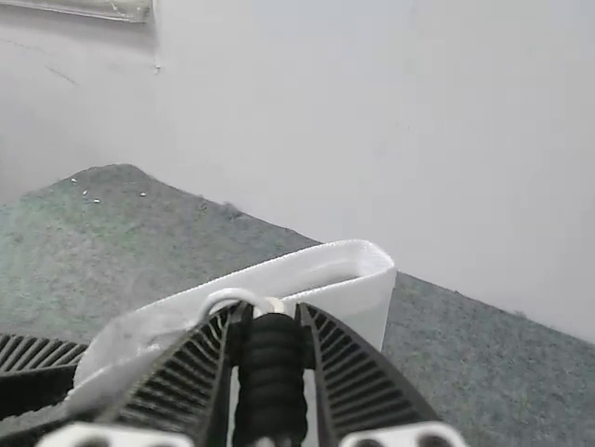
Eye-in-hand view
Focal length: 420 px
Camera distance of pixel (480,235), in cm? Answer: 49.6 cm
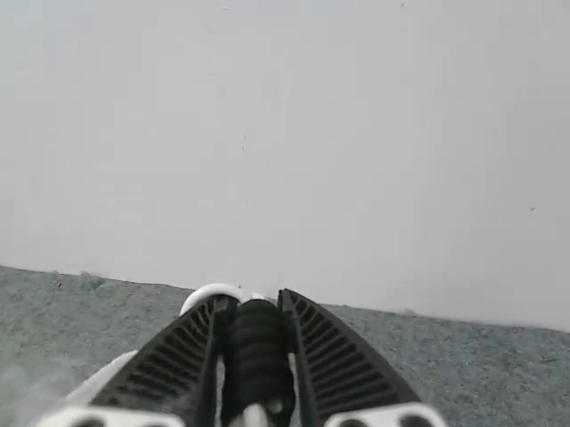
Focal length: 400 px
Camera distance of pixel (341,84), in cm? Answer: 34.6 cm
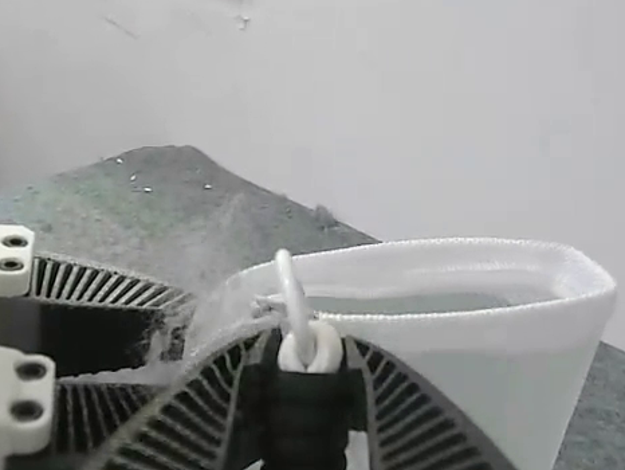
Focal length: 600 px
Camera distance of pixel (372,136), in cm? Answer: 60.1 cm
